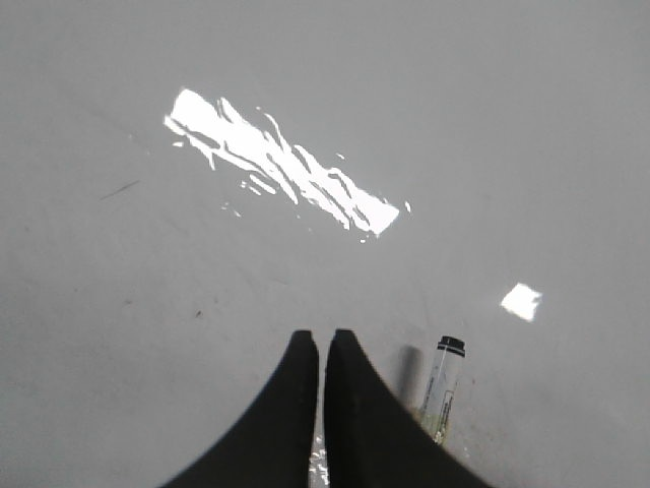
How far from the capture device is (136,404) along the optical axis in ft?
0.705

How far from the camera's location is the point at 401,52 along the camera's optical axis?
31.3 cm

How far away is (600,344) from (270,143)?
314mm

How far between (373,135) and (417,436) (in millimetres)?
238

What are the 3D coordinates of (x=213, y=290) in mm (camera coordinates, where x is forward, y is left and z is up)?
(237, 53, -32)

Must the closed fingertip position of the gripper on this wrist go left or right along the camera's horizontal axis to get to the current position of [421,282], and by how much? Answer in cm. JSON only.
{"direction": "right", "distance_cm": 6.0}

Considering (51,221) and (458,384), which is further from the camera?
(458,384)

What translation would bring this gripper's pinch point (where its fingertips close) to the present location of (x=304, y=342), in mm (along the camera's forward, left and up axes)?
(-13, 4, 9)

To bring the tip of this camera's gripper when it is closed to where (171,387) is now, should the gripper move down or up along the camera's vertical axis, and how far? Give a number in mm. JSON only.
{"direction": "down", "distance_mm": 40}

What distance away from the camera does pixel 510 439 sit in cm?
33.6

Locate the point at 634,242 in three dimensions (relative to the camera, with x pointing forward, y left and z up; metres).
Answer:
(0.441, -0.269, -0.017)

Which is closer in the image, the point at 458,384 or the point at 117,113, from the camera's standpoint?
the point at 117,113

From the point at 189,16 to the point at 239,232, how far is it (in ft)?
0.347

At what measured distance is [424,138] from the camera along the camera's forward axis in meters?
0.318

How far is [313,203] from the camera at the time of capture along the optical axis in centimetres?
27.2

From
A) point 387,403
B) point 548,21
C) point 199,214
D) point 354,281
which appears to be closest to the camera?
point 387,403

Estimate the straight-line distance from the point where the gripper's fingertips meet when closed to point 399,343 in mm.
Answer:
188

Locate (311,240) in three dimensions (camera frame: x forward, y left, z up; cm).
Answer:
(26.9, 0.8, -0.9)

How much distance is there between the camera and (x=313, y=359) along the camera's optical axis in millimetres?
98

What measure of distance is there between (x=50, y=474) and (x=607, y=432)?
1.270 ft

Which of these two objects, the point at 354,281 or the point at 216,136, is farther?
the point at 354,281

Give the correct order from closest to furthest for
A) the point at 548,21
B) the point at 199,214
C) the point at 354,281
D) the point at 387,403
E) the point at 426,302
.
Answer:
1. the point at 387,403
2. the point at 199,214
3. the point at 354,281
4. the point at 426,302
5. the point at 548,21

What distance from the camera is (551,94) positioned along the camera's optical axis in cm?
39.5

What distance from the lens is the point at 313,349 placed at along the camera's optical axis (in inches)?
3.98

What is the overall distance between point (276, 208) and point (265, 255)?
0.025 metres

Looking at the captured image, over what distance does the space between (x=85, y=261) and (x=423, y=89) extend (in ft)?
0.724

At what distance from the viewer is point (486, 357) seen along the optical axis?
33.2cm
